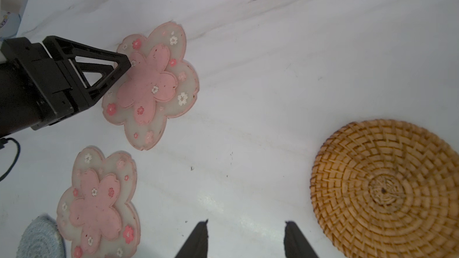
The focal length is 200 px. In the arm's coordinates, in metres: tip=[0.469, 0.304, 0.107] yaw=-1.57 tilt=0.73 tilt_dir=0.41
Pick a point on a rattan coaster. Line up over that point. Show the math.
Rattan coaster: at (395, 196)
Where the gripper would land: (279, 204)
Gap right in the picture ≈ 0.087 m
Gap up in the picture ≈ 0.012 m
Picture right, in the arm's axes = (cos(yaw), sin(yaw)) = (cos(-1.57), sin(-1.57)) = (0.001, -1.000)
Picture up, in the arm's axes = (-sin(yaw), cos(yaw)) = (1.000, 0.001)
Move = gap right * picture right + gap up * picture up = 0.087 * (0.001, -1.000) + 0.012 * (1.000, 0.001) = (0.012, -0.087) m
Target = tip + move = (0.469, 0.304) + (0.012, -0.087) = (0.481, 0.217) m
Length of the move = sqrt(0.012^2 + (-0.087)^2) = 0.088 m
Already lined up (within 0.02 m)? 0.088 >= 0.02, so no
